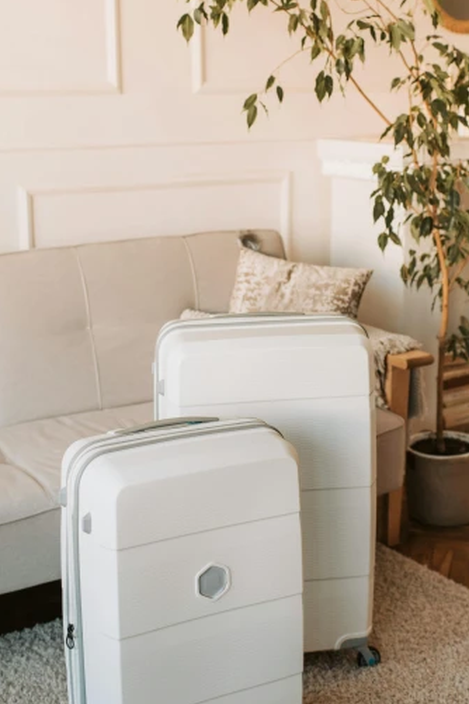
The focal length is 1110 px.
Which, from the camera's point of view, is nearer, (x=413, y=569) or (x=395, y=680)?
(x=395, y=680)

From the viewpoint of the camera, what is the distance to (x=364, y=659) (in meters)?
2.49

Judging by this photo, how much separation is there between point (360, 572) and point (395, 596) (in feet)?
1.39

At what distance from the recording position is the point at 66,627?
78.8 inches

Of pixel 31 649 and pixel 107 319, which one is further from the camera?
pixel 107 319

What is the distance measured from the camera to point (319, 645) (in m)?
2.44

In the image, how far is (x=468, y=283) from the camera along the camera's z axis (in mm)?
3330

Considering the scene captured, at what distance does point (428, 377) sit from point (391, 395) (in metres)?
0.61

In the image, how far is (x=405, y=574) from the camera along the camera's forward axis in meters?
2.93

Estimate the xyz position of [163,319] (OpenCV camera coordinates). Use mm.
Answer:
(-204, -93, 3181)

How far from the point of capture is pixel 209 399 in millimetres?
2231

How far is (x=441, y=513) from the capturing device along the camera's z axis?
324 centimetres

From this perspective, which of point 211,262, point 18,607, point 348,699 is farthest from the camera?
point 211,262

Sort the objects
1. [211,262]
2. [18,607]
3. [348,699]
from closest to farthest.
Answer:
1. [348,699]
2. [18,607]
3. [211,262]

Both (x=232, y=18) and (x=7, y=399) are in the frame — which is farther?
(x=232, y=18)

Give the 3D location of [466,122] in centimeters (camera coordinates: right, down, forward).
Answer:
(63, -62, 295)

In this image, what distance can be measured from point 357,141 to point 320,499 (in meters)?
1.61

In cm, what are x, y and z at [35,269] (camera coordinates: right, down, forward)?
(-55, -23, 305)

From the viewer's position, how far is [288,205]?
3752mm

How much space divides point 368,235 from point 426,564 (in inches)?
44.7

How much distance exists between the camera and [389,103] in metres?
3.86

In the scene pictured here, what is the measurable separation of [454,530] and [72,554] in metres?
1.62

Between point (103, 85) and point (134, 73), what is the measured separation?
0.36ft
